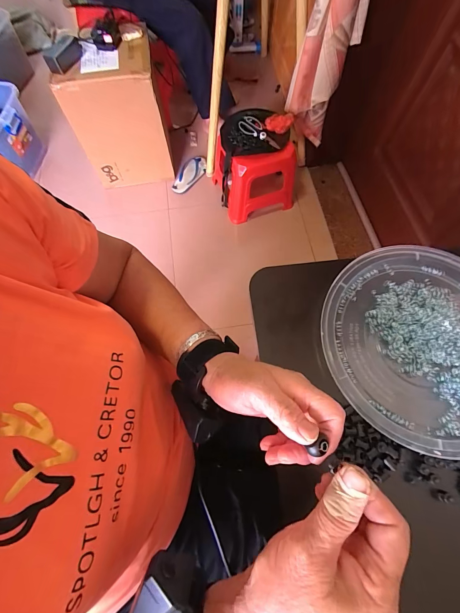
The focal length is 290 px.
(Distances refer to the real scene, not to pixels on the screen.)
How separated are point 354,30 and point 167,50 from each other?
0.99 m

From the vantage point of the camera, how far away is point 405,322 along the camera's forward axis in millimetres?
334

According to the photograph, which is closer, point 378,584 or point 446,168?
point 378,584

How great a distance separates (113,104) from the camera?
110.2cm

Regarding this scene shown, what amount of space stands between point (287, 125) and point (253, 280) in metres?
1.03

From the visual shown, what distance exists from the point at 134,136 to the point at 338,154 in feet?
3.12

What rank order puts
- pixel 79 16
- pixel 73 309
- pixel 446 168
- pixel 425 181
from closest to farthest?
pixel 73 309 < pixel 446 168 < pixel 425 181 < pixel 79 16

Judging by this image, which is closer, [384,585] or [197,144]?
[384,585]

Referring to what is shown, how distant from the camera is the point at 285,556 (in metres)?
0.17

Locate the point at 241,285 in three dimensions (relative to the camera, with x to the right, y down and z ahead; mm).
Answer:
(54, -98, 1373)

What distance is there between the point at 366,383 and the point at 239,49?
2297 mm

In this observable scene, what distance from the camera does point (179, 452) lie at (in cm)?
36.4

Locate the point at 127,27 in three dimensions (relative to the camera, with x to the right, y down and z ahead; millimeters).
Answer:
(-394, -1071, 1107)

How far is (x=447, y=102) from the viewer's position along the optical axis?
0.83 metres

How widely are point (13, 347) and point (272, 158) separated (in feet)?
3.62

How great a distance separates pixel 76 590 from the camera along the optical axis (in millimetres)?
191

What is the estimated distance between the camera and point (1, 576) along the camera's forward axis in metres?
0.16

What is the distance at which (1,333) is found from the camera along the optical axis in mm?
180

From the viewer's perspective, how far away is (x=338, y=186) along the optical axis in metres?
1.40

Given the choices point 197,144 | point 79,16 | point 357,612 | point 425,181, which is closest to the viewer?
point 357,612

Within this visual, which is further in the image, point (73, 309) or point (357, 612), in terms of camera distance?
point (73, 309)

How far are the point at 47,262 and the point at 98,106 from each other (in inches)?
47.01

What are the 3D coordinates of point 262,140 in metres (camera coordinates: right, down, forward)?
(0.125, -0.648, 1.124)
